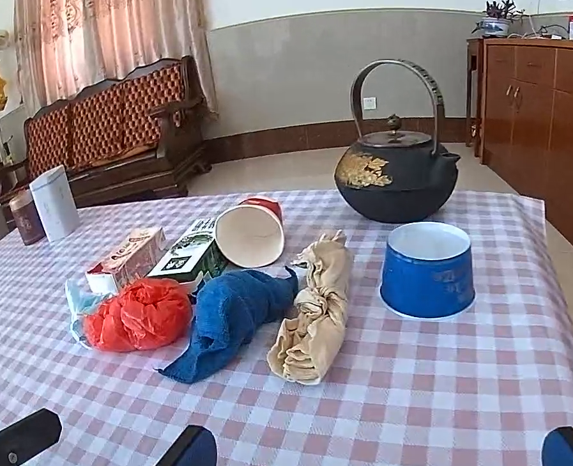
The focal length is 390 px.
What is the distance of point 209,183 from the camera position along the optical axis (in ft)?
7.957

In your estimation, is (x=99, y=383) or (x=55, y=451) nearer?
(x=55, y=451)

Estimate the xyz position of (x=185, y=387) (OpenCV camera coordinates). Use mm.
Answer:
(-80, 110, 274)

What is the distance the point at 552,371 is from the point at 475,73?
2458mm

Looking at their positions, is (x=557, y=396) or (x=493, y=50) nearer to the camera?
(x=557, y=396)

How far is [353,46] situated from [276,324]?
98.48 inches

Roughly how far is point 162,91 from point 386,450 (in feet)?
8.921

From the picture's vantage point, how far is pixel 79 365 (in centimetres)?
32.5

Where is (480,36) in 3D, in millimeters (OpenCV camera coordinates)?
(1162, -1384, 2163)

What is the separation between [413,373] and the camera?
0.788ft

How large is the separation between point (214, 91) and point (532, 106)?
6.654 ft

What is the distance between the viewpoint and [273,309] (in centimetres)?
31.6

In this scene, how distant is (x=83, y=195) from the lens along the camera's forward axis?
2.237m

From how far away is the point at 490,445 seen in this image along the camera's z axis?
0.174 metres

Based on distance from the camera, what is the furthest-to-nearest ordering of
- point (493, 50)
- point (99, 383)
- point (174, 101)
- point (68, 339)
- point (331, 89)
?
point (331, 89) → point (174, 101) → point (493, 50) → point (68, 339) → point (99, 383)

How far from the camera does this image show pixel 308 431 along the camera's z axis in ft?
0.708

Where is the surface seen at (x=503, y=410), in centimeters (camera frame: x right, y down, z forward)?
(13.0, 10.5, 19.3)

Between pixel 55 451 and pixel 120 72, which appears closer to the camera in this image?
pixel 55 451

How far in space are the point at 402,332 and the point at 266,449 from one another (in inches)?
5.38

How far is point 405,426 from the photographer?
0.203m

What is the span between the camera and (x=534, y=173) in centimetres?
143.0

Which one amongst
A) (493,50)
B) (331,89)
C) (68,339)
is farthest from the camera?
(331,89)

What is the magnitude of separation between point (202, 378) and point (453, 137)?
2699 millimetres
